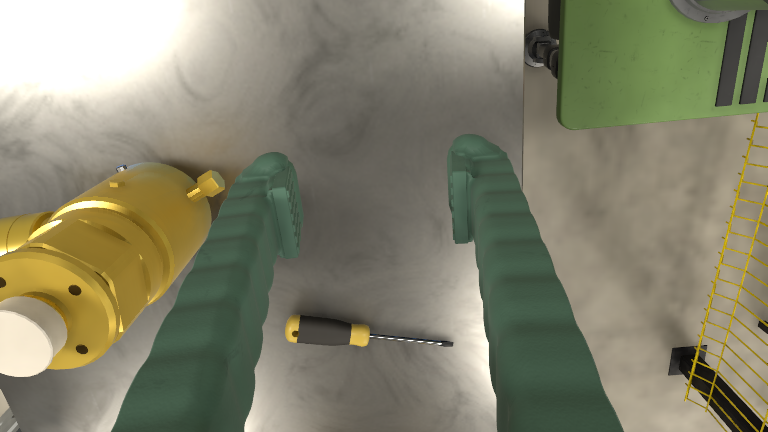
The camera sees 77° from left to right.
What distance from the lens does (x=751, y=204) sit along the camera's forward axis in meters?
1.50

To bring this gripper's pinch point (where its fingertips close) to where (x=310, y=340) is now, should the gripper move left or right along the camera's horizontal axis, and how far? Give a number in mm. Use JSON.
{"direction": "left", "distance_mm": 85}

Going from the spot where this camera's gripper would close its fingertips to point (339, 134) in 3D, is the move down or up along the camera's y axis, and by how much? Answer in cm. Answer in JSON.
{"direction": "up", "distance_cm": 7.5}

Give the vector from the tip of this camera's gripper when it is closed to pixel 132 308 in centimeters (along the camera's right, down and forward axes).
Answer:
(-19.4, 8.7, 15.2)

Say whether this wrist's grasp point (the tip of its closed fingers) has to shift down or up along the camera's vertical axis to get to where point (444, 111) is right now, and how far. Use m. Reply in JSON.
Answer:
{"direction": "up", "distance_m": 0.099}

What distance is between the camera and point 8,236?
458mm

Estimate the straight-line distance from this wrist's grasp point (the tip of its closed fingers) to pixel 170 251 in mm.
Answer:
278

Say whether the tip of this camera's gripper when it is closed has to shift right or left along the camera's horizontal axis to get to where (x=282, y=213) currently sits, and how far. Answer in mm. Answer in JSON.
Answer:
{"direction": "left", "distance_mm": 37}

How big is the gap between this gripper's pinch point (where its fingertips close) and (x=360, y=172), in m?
0.32

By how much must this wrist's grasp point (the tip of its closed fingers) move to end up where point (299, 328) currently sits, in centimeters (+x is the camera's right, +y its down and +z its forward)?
(-9.7, 15.0, 35.7)

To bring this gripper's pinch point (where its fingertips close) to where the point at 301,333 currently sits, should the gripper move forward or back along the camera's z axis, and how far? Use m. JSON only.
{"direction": "forward", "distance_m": 0.358}

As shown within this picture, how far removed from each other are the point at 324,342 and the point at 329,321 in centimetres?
2.6

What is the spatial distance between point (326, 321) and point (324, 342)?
0.083 feet

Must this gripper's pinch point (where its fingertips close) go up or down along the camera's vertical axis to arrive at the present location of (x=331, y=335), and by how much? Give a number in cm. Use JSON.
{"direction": "down", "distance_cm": 16.0}

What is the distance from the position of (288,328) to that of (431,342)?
0.595ft

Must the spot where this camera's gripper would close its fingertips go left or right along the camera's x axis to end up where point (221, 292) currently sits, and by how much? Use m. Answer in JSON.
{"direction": "left", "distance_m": 0.038}

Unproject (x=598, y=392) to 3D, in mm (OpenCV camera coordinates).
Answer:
(37, 31, 85)

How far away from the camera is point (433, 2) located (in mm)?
482

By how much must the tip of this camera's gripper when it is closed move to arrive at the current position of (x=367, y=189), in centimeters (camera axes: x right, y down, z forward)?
(-1.4, -1.7, 32.2)

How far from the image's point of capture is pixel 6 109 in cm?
51.7
